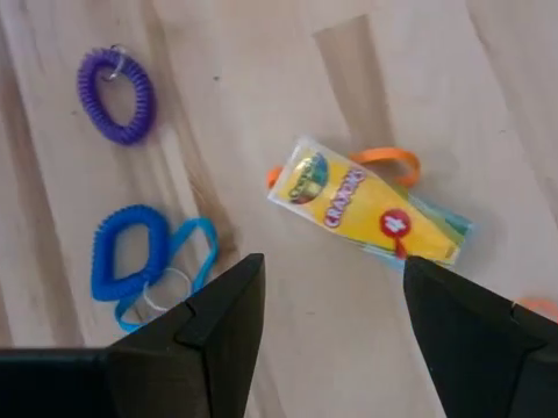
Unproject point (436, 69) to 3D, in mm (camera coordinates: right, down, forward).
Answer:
(85, -76, 199)

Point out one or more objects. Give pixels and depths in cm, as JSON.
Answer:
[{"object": "yellow crayon pack", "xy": [367, 217], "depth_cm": 18.4}]

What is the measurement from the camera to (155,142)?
22.4 cm

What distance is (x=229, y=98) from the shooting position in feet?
0.72

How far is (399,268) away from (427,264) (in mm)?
103

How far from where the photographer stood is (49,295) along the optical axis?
229 millimetres

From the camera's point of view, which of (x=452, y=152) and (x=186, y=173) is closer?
(x=452, y=152)

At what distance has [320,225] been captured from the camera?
0.668ft

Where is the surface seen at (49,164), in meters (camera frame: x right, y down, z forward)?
(-0.140, -0.027, 0.235)

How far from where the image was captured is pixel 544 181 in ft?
0.61

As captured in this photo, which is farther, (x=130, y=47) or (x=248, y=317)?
(x=130, y=47)

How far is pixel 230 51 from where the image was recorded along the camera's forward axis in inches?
8.68

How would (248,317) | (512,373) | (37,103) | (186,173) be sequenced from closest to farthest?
(512,373)
(248,317)
(186,173)
(37,103)

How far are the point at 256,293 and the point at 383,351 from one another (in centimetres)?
12.8

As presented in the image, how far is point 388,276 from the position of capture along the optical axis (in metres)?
0.20

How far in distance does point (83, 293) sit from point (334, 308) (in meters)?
0.15

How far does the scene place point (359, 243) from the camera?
0.607 feet

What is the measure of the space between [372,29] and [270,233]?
127 millimetres
